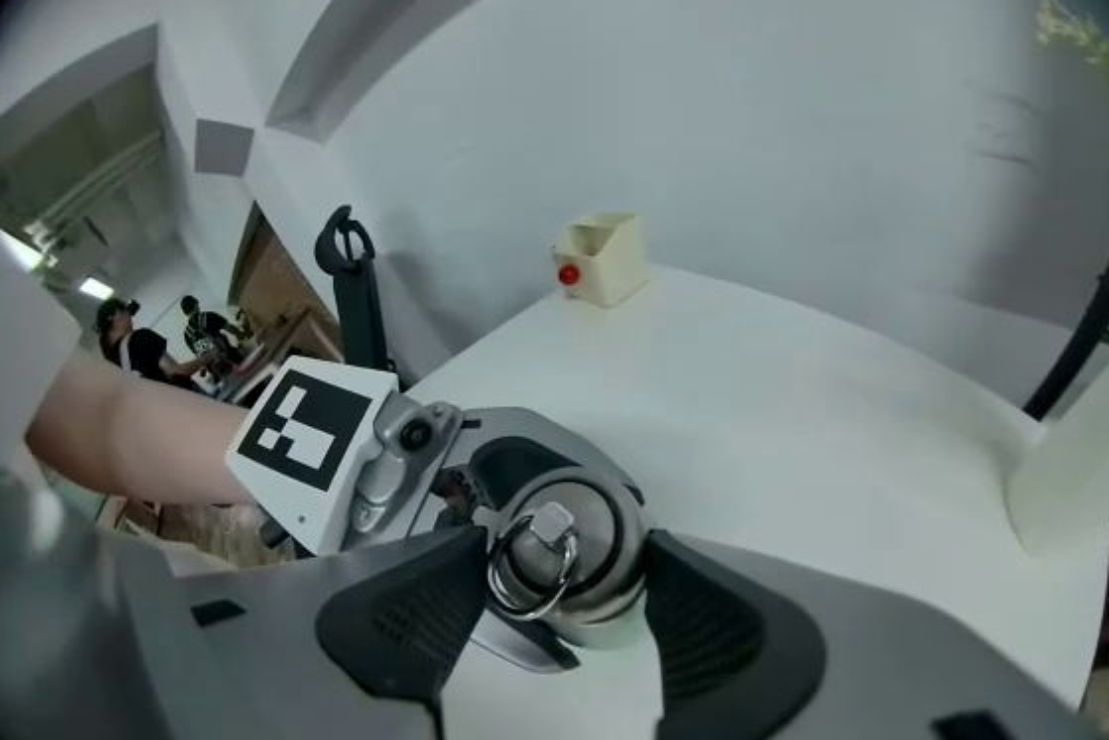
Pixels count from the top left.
**Question:** How wide should I open the fingers to get around the small cream box? [centimetres] Just the number.
**Answer:** 13.0

